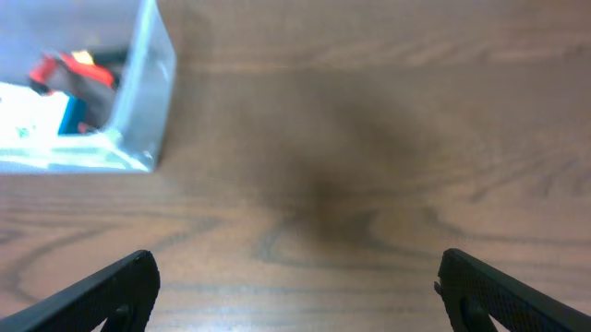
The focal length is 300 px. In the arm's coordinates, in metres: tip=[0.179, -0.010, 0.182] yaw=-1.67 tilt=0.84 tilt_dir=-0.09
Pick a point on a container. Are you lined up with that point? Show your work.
Container: at (46, 26)
Going straight down, the gripper lands at: (294, 287)
Error right in the image ≈ -0.295 m
Error up in the image ≈ 0.280 m
Image right, in the arm's axes = (cos(yaw), sin(yaw)) = (cos(-1.67), sin(-1.67)) = (-0.099, -0.995)
Image up, in the arm's axes = (-sin(yaw), cos(yaw)) = (0.995, -0.099)
Move = error right * image right + error up * image up = -0.295 * (-0.099, -0.995) + 0.280 * (0.995, -0.099) = (0.308, 0.266) m
Goal = tip + move = (0.179, -0.010) + (0.308, 0.266) = (0.487, 0.256) m
Distance to move = sqrt(0.308^2 + 0.266^2) = 0.407 m
Lined up (within 0.02 m)? 0.407 >= 0.02, so no
